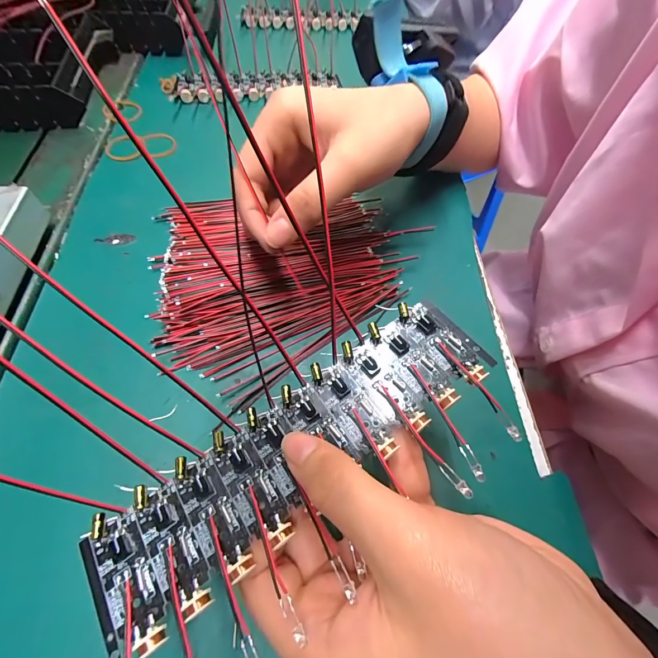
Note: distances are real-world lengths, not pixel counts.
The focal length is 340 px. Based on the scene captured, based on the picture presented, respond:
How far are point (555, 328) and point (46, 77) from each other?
44.9cm

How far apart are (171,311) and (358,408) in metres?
0.136

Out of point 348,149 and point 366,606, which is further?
point 348,149

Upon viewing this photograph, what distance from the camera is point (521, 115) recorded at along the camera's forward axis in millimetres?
257

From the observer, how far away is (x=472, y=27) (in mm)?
528

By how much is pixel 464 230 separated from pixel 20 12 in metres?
0.458

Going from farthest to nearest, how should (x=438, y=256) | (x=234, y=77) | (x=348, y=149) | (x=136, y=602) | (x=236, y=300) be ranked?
(x=234, y=77)
(x=438, y=256)
(x=236, y=300)
(x=348, y=149)
(x=136, y=602)

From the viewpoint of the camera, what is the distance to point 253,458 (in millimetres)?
128

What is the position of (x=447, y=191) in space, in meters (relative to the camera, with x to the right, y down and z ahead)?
(0.099, -0.115, 0.280)

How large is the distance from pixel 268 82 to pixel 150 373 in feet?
1.032

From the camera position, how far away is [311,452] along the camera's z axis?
11.6 cm

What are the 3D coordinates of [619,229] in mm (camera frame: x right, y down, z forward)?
(154, -53, 178)

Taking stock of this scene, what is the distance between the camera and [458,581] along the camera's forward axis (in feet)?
0.270

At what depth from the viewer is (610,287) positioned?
187mm

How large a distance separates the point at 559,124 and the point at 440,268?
5.67 inches

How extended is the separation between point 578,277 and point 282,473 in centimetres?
20.3

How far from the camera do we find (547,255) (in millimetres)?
215

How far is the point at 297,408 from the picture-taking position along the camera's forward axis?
13.7 centimetres

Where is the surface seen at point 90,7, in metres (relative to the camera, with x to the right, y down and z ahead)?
(-0.234, -0.316, 0.330)

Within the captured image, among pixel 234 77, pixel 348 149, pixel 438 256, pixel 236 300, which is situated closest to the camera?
pixel 348 149

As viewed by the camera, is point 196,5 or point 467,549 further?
point 196,5

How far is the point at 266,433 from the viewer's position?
0.436 ft

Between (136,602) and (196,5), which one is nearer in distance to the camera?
(136,602)
